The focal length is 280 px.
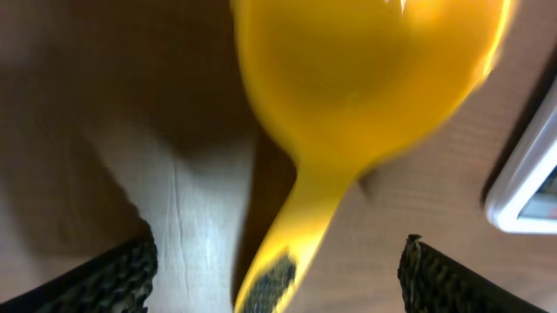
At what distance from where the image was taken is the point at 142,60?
0.075 metres

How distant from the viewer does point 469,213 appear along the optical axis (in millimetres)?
144

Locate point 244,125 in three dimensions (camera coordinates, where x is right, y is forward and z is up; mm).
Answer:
(-12, 90, 10)

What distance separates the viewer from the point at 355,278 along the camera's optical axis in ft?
0.442

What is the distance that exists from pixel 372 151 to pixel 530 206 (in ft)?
0.337

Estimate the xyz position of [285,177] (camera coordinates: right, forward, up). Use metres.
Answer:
(0.002, 0.102, -0.008)

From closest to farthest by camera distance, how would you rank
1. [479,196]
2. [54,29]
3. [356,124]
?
1. [54,29]
2. [356,124]
3. [479,196]

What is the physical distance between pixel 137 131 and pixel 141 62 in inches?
0.76

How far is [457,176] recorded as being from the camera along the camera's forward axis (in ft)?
0.430

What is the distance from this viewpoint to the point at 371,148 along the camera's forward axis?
0.276 feet

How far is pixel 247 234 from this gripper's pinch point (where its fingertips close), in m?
0.016

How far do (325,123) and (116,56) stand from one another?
0.061m

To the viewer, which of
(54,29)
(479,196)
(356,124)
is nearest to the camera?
(54,29)

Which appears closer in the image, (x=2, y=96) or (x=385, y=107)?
(x=2, y=96)

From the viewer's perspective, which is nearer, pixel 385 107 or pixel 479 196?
pixel 385 107

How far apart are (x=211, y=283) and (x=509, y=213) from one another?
13.7cm

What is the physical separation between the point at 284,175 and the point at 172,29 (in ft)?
0.186

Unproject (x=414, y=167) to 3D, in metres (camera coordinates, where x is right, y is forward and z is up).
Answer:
(0.057, 0.120, -0.004)

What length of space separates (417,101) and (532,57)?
0.075 metres

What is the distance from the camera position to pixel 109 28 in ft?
0.230

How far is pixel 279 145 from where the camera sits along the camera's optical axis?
0.317ft

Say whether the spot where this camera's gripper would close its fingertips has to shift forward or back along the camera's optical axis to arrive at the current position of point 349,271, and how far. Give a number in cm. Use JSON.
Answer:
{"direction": "forward", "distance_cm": 3.6}

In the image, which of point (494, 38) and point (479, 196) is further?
point (479, 196)

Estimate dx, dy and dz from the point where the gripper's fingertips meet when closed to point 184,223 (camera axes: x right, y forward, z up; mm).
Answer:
(-32, 1, 11)

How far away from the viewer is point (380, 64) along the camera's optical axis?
0.093m

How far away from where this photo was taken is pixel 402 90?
0.091m

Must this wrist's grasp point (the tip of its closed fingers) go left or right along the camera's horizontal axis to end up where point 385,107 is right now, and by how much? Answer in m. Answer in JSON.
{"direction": "right", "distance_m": 0.035}
